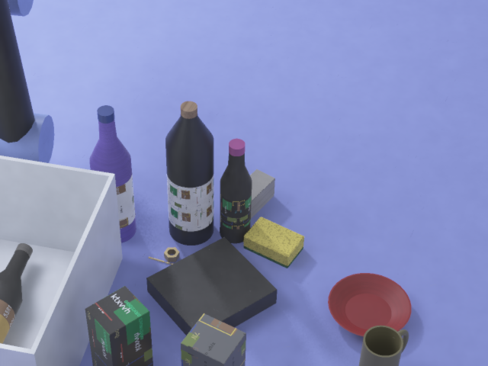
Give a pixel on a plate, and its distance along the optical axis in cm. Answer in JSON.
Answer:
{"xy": [369, 303], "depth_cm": 182.4}

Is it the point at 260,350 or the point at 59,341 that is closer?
the point at 59,341

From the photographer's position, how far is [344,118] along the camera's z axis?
2214 mm

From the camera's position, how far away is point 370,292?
1841 mm

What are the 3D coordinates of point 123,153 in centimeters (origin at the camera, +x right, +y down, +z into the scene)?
(-21.8, -5.3, 180.2)

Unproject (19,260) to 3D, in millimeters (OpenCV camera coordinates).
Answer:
(-410, 141, 1813)

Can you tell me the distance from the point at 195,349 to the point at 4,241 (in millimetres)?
592

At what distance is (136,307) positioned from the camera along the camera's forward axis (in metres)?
1.552

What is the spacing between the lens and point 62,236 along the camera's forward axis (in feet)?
6.161

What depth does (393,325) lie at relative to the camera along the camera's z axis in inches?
70.01

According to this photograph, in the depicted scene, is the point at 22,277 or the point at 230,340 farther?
the point at 22,277

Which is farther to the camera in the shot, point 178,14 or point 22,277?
point 178,14

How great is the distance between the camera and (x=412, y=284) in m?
1.863

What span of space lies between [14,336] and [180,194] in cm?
39.1

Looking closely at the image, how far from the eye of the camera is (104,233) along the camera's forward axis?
1.737 meters

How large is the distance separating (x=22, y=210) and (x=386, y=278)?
0.690 m

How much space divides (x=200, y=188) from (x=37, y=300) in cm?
36.0

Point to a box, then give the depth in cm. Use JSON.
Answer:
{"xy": [211, 287], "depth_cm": 179.5}

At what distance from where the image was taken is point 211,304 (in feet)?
5.797
